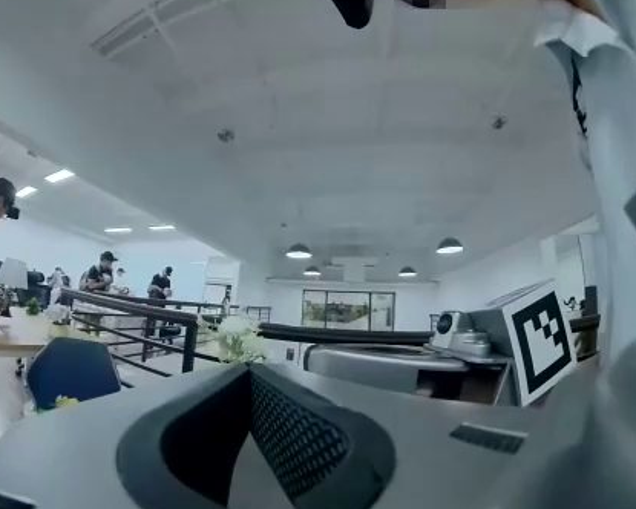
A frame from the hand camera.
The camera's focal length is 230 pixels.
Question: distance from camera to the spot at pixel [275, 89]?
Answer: Somewhere near 97.3 inches.

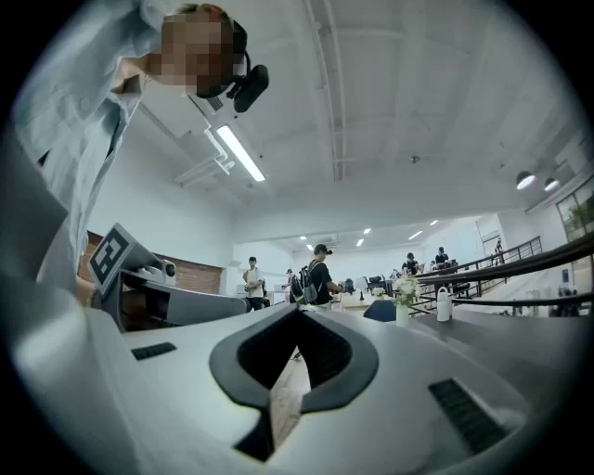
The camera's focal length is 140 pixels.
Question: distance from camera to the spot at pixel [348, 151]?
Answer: Somewhere near 102.6 inches.

